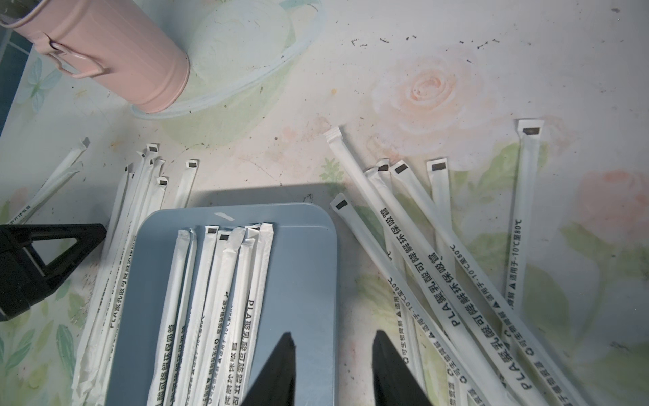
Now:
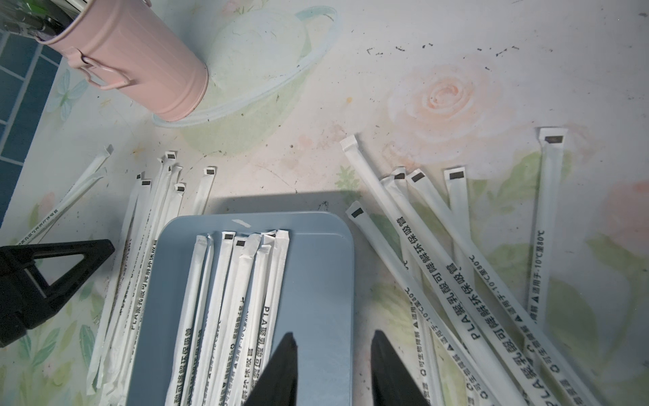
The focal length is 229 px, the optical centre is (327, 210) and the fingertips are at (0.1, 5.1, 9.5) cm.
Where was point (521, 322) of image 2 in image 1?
[498, 309]
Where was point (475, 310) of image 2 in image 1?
[455, 298]
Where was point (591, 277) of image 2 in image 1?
[564, 263]
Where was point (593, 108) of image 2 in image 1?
[568, 100]
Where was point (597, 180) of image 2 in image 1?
[571, 170]
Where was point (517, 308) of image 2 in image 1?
[495, 295]
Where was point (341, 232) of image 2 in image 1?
[326, 224]
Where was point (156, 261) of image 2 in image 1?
[136, 256]
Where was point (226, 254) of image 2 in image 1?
[209, 249]
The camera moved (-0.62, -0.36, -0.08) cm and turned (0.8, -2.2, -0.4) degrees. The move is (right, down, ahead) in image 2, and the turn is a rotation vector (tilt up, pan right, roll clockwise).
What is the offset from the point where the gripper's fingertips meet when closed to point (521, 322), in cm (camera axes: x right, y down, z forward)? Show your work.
In image 1: (498, 309)
Lens distortion: small
Without the rotation = (498, 309) rotated by (-0.8, 2.2, 0.4) degrees = (513, 317)
Disparity in x = 513 - 521 = -8 px, too small to triangulate
Depth by eye: about 14.9 cm
Right of the camera: about 12.7 cm
Down from the camera: about 6.9 cm
From the fingertips = (right, down, depth) - fingertips = (12.7, 6.9, 14.9) - (0.1, 5.1, 9.5) = (12.6, 1.8, 5.4) cm
Between the fingers? no
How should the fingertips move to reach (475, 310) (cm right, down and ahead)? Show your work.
In image 1: (455, 298)
Lens distortion: small
Without the rotation = (455, 298) rotated by (-0.8, 2.2, 0.4) degrees = (467, 305)
Disparity in x = 467 - 475 = -8 px, too small to triangulate
Depth by eye: about 15.9 cm
Right of the camera: about 10.3 cm
Down from the camera: about 6.5 cm
From the fingertips = (right, down, depth) - fingertips = (10.3, 6.5, 15.9) - (0.1, 5.1, 9.5) = (10.2, 1.4, 6.4) cm
Between the fingers? no
